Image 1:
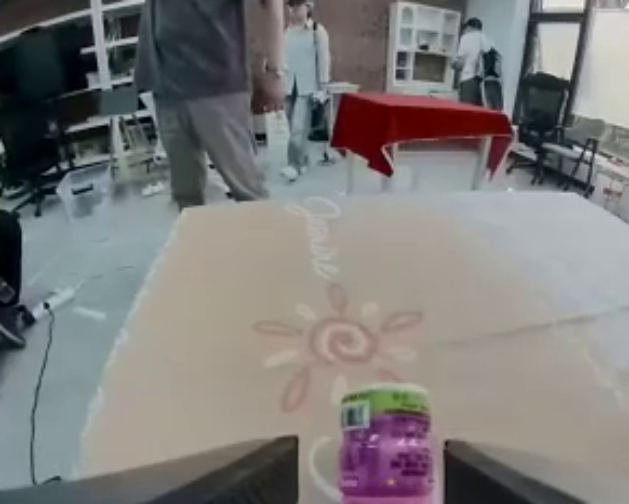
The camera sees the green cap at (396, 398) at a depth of 109 mm.
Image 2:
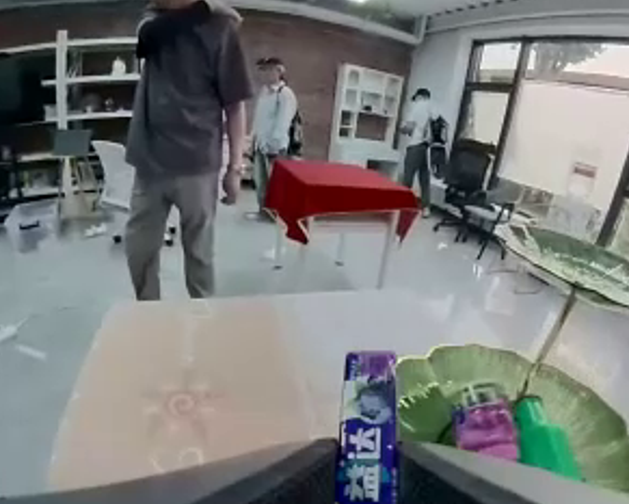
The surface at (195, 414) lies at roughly 371 mm from the camera.
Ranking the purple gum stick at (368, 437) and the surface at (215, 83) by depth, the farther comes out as the surface at (215, 83).
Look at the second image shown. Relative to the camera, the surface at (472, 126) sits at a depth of 4262 mm.
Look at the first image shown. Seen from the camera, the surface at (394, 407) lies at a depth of 107 mm.
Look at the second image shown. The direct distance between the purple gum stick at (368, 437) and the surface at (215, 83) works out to 1301 mm.
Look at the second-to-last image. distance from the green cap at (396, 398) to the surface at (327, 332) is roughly 101 mm
